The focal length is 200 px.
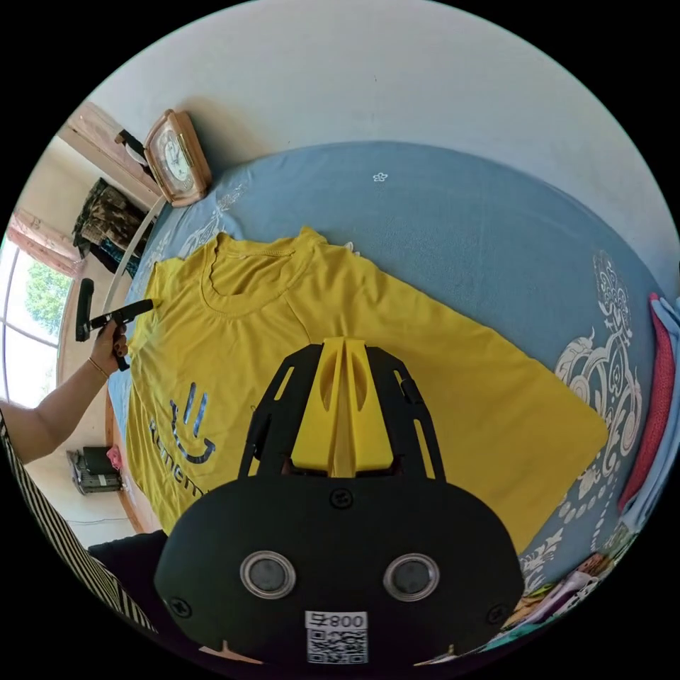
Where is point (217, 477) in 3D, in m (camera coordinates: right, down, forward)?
(-0.169, 0.179, 0.201)

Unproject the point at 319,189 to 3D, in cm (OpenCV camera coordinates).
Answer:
(-3.4, -23.6, 24.7)

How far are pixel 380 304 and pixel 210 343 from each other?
0.770ft

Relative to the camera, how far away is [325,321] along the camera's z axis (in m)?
0.192

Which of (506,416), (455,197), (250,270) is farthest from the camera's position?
(250,270)

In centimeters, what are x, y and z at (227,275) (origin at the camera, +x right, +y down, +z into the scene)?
(-17.5, -10.5, 26.3)

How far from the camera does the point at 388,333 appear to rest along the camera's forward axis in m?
0.172

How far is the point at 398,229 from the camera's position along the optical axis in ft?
0.634

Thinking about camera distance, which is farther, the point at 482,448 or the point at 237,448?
the point at 237,448

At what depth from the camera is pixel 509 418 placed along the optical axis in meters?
0.125

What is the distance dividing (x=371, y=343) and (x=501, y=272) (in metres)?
0.151

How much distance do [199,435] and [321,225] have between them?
333 mm

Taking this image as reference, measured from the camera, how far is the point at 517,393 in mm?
127

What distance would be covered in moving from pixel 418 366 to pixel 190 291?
0.385 m

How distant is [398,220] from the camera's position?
0.195 m

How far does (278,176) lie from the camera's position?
0.977ft

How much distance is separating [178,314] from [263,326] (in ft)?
0.754

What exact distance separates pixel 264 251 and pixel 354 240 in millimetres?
125

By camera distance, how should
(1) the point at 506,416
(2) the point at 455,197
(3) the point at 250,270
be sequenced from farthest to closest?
(3) the point at 250,270
(2) the point at 455,197
(1) the point at 506,416

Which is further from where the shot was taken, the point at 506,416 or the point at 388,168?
the point at 388,168

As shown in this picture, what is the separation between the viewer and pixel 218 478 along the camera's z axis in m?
0.201

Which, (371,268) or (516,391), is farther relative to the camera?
(371,268)

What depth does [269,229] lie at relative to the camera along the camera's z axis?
0.260 metres
